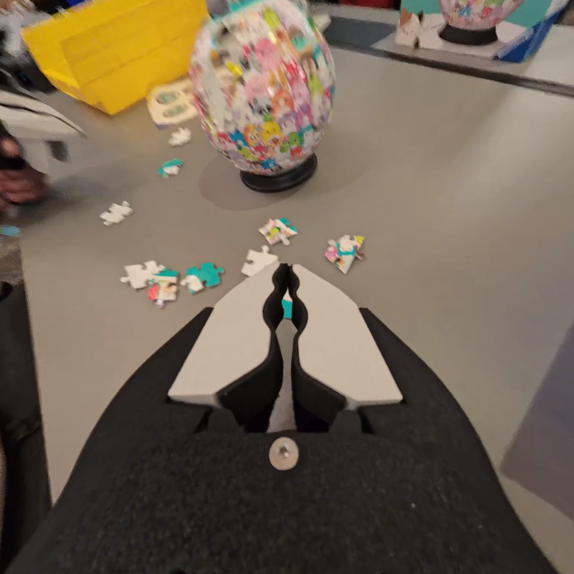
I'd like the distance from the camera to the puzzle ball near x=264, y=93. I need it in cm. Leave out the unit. 17.6
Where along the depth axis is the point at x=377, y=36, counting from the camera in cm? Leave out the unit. 43.3
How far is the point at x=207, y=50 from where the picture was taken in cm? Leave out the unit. 17.6
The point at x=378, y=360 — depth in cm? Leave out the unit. 7.4
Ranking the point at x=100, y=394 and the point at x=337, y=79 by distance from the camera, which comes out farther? point at x=337, y=79
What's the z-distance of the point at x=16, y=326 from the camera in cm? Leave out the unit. 29.6
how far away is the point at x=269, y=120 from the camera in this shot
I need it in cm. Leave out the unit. 18.7
